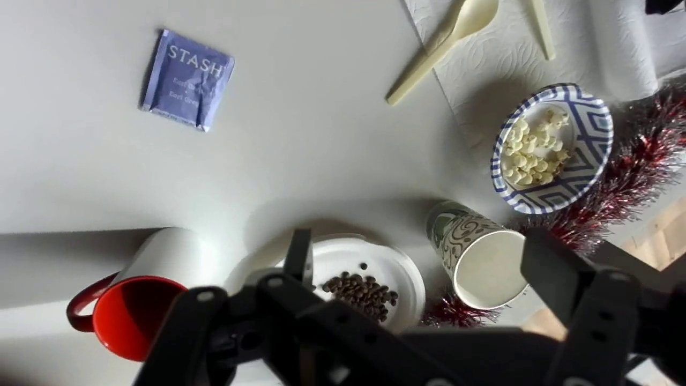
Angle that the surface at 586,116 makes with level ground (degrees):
59
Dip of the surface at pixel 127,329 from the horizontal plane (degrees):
82
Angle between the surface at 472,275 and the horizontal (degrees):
57
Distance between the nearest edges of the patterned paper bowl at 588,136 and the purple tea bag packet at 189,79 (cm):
27.0
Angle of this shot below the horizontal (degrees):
66
